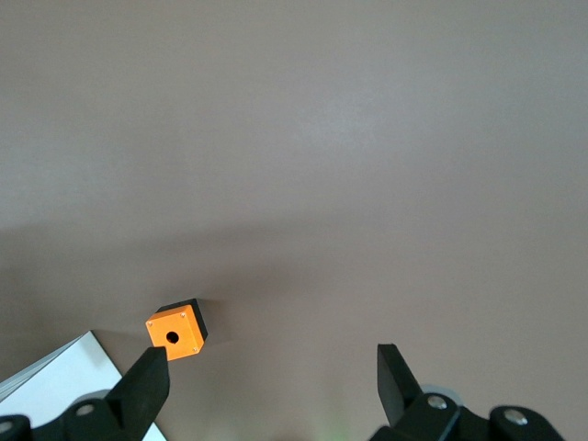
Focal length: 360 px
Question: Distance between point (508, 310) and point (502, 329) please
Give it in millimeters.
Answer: Estimated: 39 mm.

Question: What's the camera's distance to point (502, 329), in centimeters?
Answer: Maybe 65.6 cm.

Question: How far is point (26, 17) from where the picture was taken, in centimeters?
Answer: Estimated at 57.3 cm.

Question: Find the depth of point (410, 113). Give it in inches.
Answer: Somewhere near 23.4 in.

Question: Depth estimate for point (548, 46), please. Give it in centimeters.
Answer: Point (548, 46) sits about 57.4 cm away.

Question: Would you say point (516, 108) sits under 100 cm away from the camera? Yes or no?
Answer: yes

